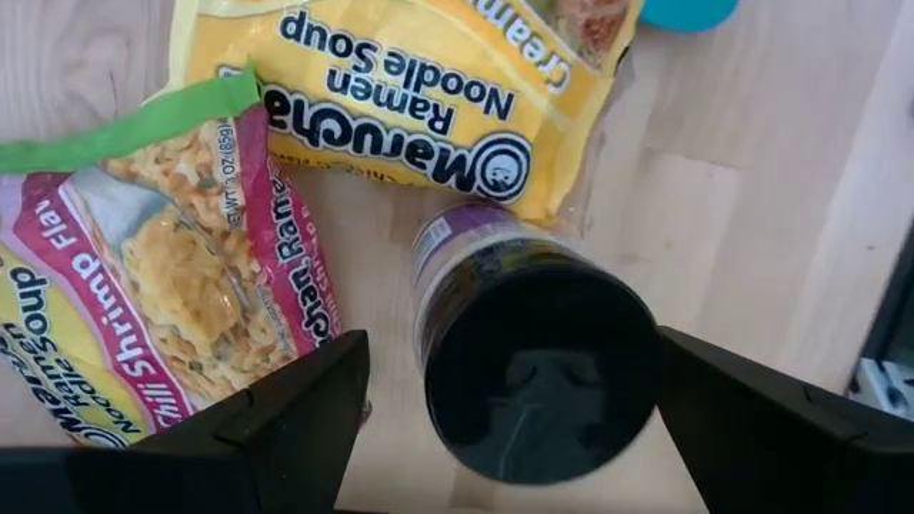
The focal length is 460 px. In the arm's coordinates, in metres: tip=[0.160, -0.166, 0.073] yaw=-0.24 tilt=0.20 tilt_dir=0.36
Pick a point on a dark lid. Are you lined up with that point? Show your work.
Dark lid: pixel (531, 350)
Where the gripper would land: (503, 342)
Offset right in the image: about 0.000 m
Offset up in the image: about 0.007 m
Image right, in the arm's axes = (cos(yaw), sin(yaw)) = (cos(-0.24), sin(-0.24)) = (0.971, -0.238)
Image up, in the arm's axes = (-sin(yaw), cos(yaw)) = (0.238, 0.971)
Move = offset right * image right + offset up * image up = 0.000 * (0.971, -0.238) + 0.007 * (0.238, 0.971) = (0.002, 0.007) m
Target = tip + move = (0.160, -0.166) + (0.002, 0.007) = (0.162, -0.159) m
Distance to move = sqrt(0.002^2 + 0.007^2) = 0.007 m
Lined up (within 0.02 m)? 0.007 < 0.02, so yes
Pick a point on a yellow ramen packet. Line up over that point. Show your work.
Yellow ramen packet: pixel (427, 87)
Where the gripper would land: (503, 342)
Offset right in the image: about -0.012 m
Offset up in the image: about 0.063 m
Image right, in the arm's axes = (cos(yaw), sin(yaw)) = (cos(-0.24), sin(-0.24)) = (0.971, -0.238)
Image up, in the arm's axes = (-sin(yaw), cos(yaw)) = (0.238, 0.971)
Move = offset right * image right + offset up * image up = -0.012 * (0.971, -0.238) + 0.063 * (0.238, 0.971) = (0.003, 0.064) m
Target = tip + move = (0.160, -0.166) + (0.003, 0.064) = (0.163, -0.102) m
Distance to move = sqrt(0.003^2 + 0.064^2) = 0.064 m
Lined up before moving (within 0.02 m)? 0.064 >= 0.02, so no
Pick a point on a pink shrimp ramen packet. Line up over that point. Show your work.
Pink shrimp ramen packet: pixel (157, 286)
Where the gripper would land: (503, 342)
Offset right in the image: about -0.094 m
Offset up in the image: about 0.006 m
Image right, in the arm's axes = (cos(yaw), sin(yaw)) = (cos(-0.24), sin(-0.24)) = (0.971, -0.238)
Image up, in the arm's axes = (-sin(yaw), cos(yaw)) = (0.238, 0.971)
Move = offset right * image right + offset up * image up = -0.094 * (0.971, -0.238) + 0.006 * (0.238, 0.971) = (-0.090, 0.028) m
Target = tip + move = (0.160, -0.166) + (-0.090, 0.028) = (0.070, -0.138) m
Distance to move = sqrt((-0.090)^2 + 0.028^2) = 0.094 m
Lined up before moving (within 0.02 m)? 0.094 >= 0.02, so no
